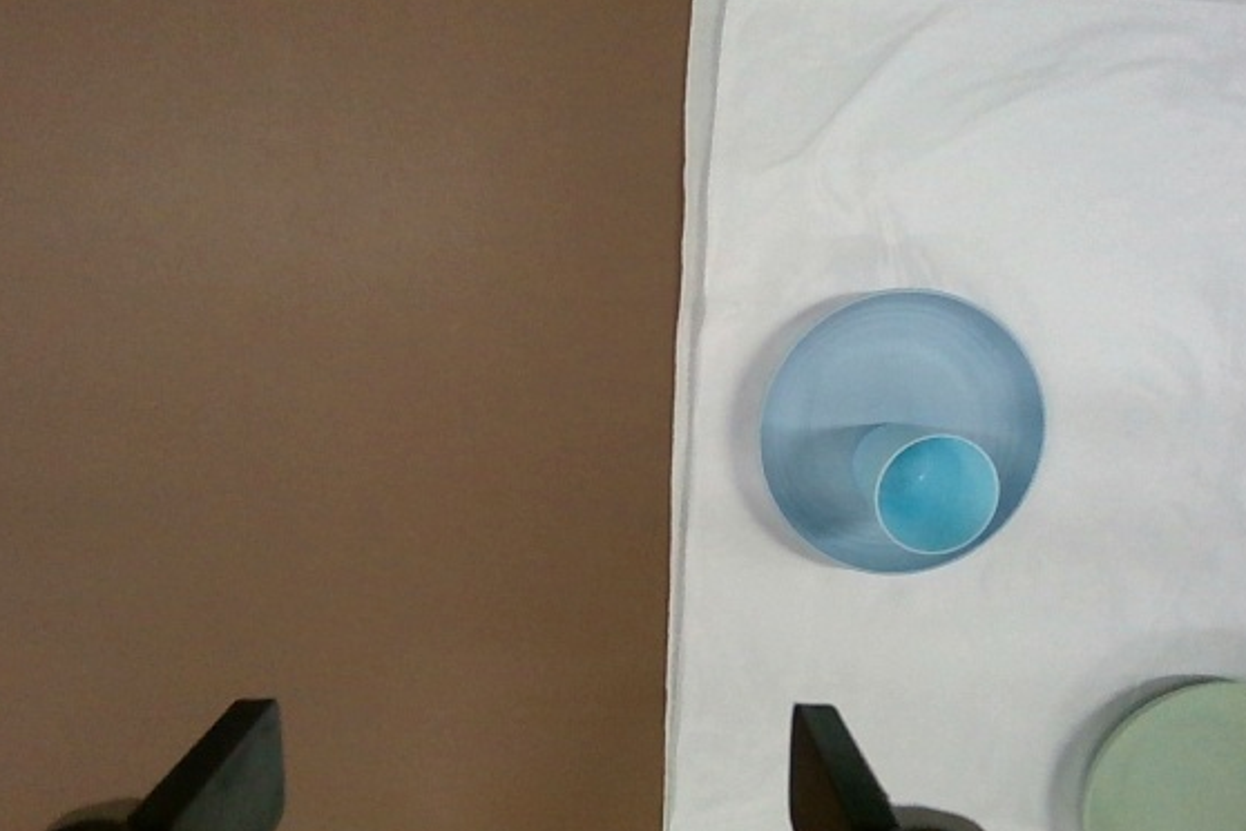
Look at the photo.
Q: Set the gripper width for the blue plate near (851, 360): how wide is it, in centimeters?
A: 19.5 centimeters
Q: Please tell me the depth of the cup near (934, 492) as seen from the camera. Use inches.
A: 22.3 inches
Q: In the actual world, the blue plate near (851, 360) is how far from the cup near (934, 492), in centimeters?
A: 10.4 centimeters
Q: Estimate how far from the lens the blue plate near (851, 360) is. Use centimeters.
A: 59.7 centimeters
